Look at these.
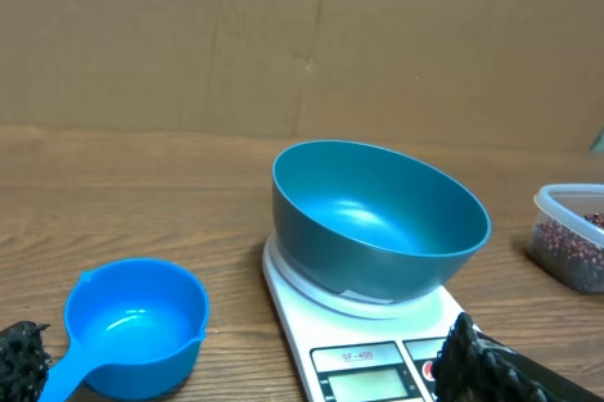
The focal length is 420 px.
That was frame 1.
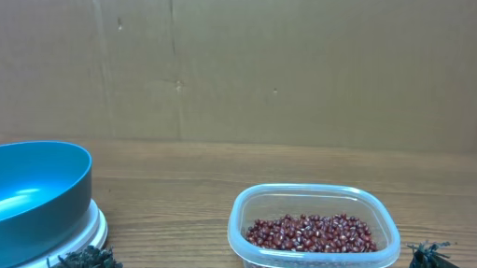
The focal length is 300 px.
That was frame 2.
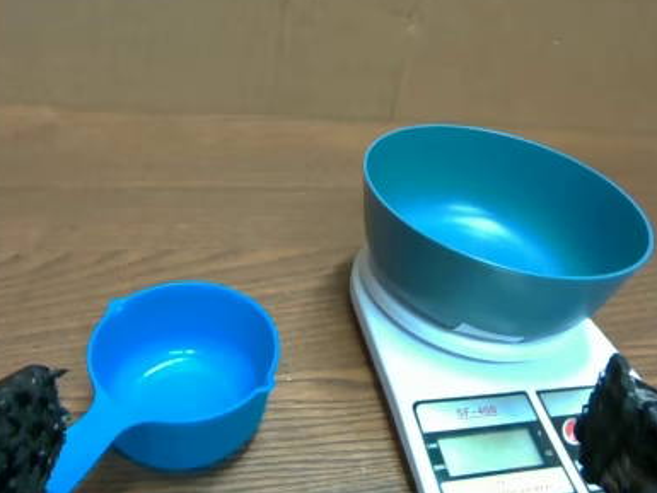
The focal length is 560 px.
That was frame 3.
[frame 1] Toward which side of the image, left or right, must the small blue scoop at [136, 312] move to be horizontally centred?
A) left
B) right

B) right

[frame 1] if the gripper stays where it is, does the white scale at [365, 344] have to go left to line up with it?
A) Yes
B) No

A) Yes

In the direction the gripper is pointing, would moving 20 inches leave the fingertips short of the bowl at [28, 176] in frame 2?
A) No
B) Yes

A) No

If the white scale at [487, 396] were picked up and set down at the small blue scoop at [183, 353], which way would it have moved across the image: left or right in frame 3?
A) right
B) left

B) left

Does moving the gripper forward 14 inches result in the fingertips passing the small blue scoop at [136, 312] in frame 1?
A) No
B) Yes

B) Yes

